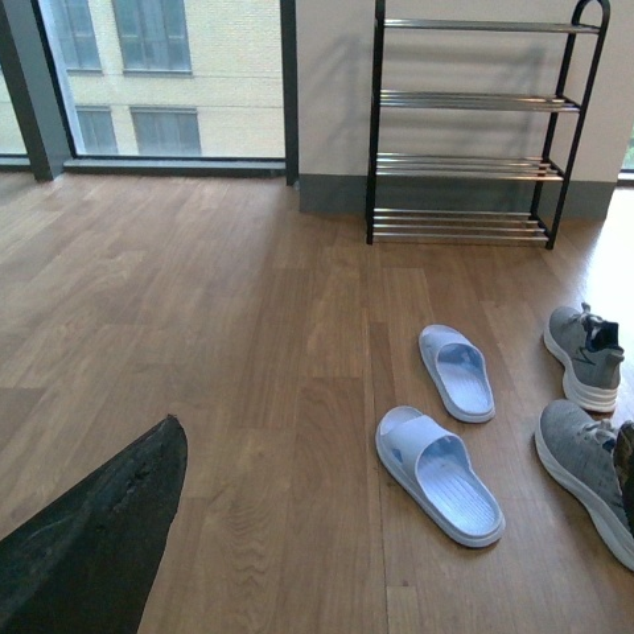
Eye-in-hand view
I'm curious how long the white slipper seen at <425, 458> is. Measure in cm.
22.3
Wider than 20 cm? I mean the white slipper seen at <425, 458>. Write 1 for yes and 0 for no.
0
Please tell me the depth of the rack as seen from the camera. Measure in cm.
150.2
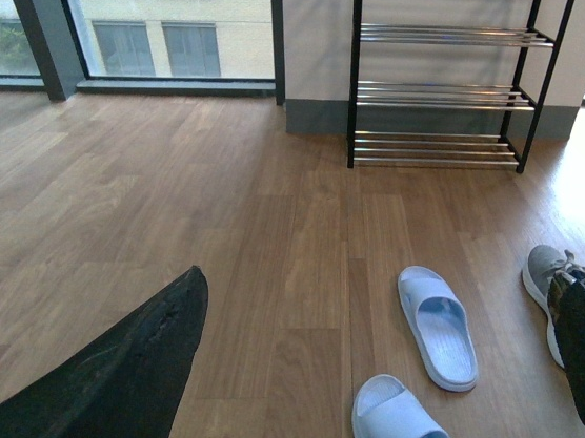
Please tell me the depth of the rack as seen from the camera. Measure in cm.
125.8
